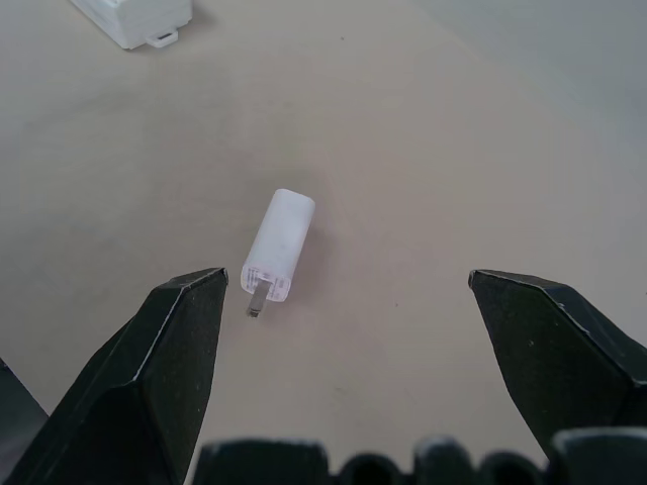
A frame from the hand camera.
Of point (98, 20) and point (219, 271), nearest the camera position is point (219, 271).
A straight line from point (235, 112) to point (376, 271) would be 0.14 meters long.
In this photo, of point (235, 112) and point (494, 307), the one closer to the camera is point (494, 307).
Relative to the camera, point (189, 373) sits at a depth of 0.07 meters.
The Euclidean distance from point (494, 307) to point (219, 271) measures 0.07 meters.
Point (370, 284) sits 0.21 meters from the camera.
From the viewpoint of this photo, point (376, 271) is 0.21 meters away.
